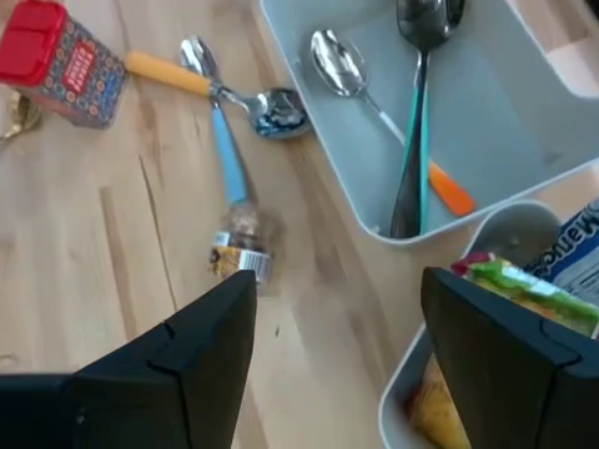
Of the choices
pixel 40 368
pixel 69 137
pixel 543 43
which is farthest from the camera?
pixel 69 137

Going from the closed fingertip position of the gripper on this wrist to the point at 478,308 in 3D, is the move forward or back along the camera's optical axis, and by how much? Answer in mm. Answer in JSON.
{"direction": "back", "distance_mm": 31}

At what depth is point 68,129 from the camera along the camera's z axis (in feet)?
1.214

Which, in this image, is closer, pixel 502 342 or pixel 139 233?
pixel 502 342

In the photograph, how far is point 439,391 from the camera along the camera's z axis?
19.0 centimetres

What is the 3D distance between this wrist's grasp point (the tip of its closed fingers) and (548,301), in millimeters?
99

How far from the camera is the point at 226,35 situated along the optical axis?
1.147ft

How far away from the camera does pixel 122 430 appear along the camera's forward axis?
0.045m

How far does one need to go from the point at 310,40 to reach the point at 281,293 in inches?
7.49

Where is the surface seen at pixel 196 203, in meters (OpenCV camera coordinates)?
(-0.081, -0.016, 0.322)

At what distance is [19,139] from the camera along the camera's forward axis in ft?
1.251

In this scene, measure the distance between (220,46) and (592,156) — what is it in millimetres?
288

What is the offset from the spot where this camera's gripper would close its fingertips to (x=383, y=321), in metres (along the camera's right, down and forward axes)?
(0.043, 0.046, 0.161)

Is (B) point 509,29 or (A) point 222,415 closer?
(A) point 222,415

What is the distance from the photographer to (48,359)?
1.067 feet

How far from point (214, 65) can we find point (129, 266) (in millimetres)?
177

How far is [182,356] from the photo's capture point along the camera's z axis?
0.207 feet

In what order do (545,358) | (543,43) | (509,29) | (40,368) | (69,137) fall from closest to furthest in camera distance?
1. (545,358)
2. (509,29)
3. (543,43)
4. (40,368)
5. (69,137)

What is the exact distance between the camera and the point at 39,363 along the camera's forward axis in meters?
0.326

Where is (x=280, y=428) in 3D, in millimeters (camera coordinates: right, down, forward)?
(-13, 136, 271)

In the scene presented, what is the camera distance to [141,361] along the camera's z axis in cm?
6.2

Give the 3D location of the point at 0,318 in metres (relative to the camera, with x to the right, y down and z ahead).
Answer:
(-0.250, 0.079, 0.344)

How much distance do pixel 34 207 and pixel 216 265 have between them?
20.7 centimetres

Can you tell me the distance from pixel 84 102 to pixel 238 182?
5.84 inches

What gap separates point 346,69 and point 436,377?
0.704 ft

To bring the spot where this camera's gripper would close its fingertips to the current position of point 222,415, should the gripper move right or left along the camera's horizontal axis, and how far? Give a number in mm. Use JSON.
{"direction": "left", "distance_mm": 28}

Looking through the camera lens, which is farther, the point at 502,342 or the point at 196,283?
the point at 196,283
